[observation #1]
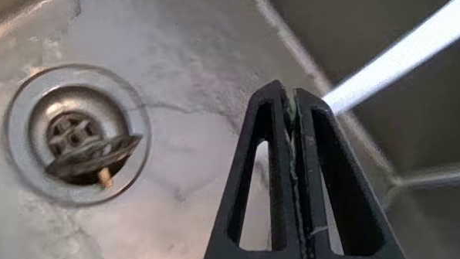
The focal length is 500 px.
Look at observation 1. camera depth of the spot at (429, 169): 54 cm.
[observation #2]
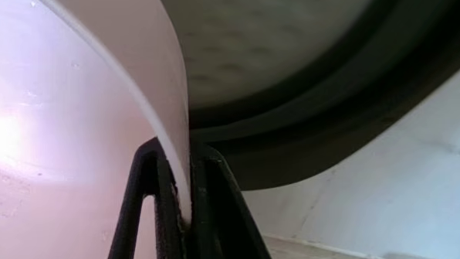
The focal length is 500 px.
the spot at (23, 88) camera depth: 17 cm.
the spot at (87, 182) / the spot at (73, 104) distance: 3 cm.
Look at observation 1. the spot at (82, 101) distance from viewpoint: 44 cm.
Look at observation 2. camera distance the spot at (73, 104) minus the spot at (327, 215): -24 cm.
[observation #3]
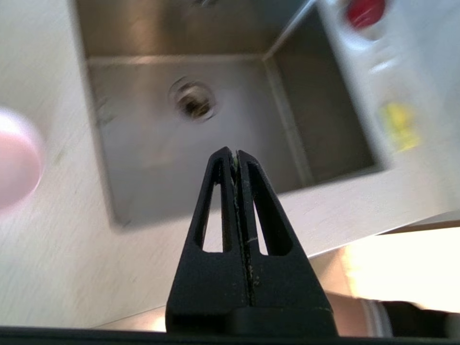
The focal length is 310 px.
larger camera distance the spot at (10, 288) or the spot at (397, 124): The spot at (397, 124).
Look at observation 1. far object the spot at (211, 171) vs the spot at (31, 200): The spot at (211, 171).
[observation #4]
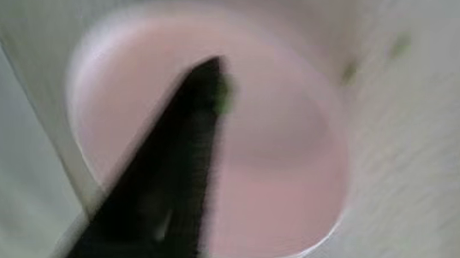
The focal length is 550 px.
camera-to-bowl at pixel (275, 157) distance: 27 cm.
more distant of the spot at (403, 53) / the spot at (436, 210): The spot at (436, 210).
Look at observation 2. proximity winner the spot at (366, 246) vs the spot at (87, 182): The spot at (87, 182).
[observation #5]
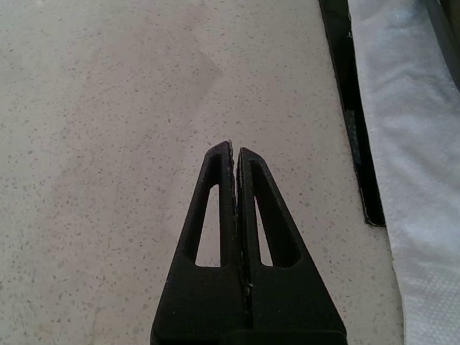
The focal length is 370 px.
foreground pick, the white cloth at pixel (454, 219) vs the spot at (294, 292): The spot at (294, 292).
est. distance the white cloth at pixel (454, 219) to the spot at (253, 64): 24 cm.
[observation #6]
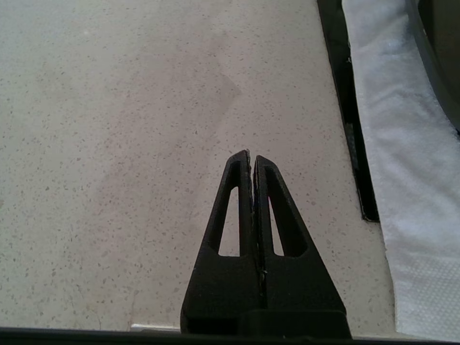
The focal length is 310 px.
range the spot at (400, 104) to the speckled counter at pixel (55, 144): 40 cm.
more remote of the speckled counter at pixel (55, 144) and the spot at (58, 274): The speckled counter at pixel (55, 144).
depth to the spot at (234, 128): 36 cm.
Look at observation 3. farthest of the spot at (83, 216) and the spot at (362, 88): The spot at (362, 88).
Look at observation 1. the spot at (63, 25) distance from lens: 45 cm.
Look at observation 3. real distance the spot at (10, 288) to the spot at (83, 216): 11 cm.
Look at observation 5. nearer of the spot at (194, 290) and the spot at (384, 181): The spot at (194, 290).
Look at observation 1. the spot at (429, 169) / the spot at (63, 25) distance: 40 cm.
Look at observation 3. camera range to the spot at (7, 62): 39 cm.
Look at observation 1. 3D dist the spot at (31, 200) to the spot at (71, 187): 3 cm.
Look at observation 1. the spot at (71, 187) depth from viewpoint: 42 cm.
